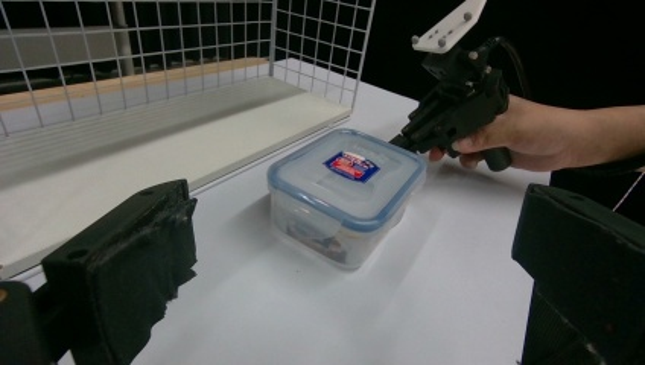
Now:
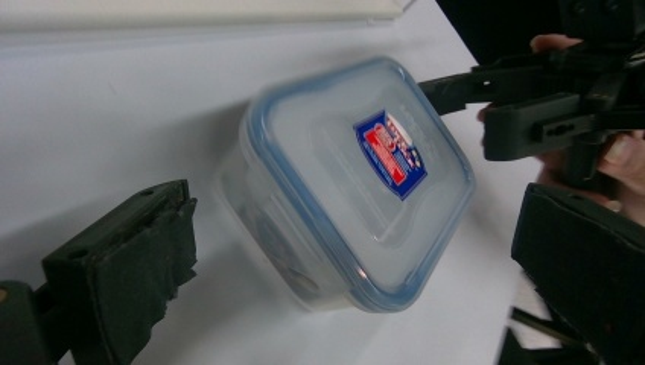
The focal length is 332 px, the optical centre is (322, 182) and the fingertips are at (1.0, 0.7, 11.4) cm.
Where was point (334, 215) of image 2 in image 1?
[321, 195]
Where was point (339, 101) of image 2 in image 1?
[311, 155]
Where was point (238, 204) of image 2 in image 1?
[285, 228]
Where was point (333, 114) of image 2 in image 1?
[311, 162]
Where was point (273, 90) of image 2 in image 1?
[275, 164]
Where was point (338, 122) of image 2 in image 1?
[314, 164]
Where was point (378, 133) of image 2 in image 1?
[339, 161]
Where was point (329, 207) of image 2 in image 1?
[315, 196]
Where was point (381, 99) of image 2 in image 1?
[338, 147]
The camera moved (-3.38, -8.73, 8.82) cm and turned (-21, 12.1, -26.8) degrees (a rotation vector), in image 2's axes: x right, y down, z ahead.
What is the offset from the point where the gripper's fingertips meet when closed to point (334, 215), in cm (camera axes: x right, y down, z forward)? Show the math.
In image 1: (321, 195)
Lens distortion: small
With the camera's turn undone = (321, 195) rotated by (21, -12.1, 26.8) degrees = (273, 53)
Parallax in y = 53 - 215 = -162 px
Pixels from centre = 53 - 182 = -129 px
Depth = (focal length · move down - pixels from centre · move ahead) / parallax = (332 · (-8.73) - (-129) · 8.82) / (-162) = (-2898.36 - (-1137.78)) / (-162) = -1760.58 / (-162) = 10.9 cm
Right of the camera = (x - centre x) · depth / focal length = (334 - 322) · 10.9 / 332 = 0.4 cm
Down from the camera = (y - centre y) · depth / focal length = (215 - 182) · 10.9 / 332 = 1.1 cm
From the fingertips = (right, down, depth) - fingertips = (0.4, 1.1, 10.9) - (1.0, 0.7, 11.4) = (-0.6, 0.4, -0.5) cm
Would the fingertips close on that exact spot? yes
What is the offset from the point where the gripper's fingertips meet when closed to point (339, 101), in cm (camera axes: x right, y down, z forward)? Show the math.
In image 1: (311, 155)
Lens distortion: small
With the camera's turn undone = (311, 155) rotated by (21, -12.1, 26.8) degrees = (282, 4)
Parallax in y = 4 - 101 = -97 px
Pixels from centre = 4 - 182 = -178 px
Depth = (focal length · move down - pixels from centre · move ahead) / parallax = (332 · (-8.73) - (-178) · 8.82) / (-97) = (-2898.36 - (-1569.96)) / (-97) = -1328.4 / (-97) = 13.7 cm
Right of the camera = (x - centre x) · depth / focal length = (339 - 322) · 13.7 / 332 = 0.7 cm
Down from the camera = (y - centre y) · depth / focal length = (101 - 182) · 13.7 / 332 = -3.3 cm
From the fingertips = (right, down, depth) - fingertips = (0.7, -3.3, 13.7) - (1.0, 0.7, 11.4) = (-0.3, -4.0, 2.3) cm
Would the fingertips close on that exact spot? no
